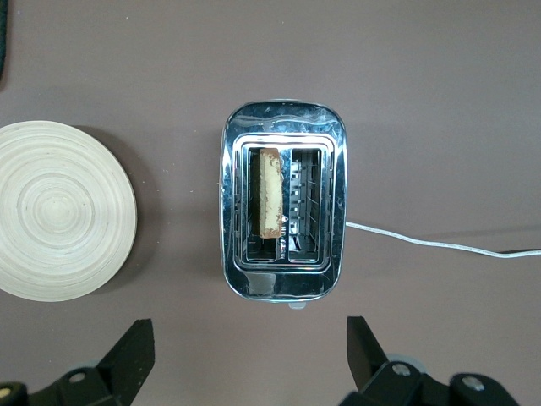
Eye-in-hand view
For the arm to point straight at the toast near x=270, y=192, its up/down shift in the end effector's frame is 0.050 meters up.
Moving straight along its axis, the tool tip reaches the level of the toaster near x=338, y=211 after 0.245 meters.
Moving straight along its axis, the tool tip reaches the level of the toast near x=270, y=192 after 0.203 meters.
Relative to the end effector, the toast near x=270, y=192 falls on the right.
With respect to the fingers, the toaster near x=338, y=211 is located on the right.
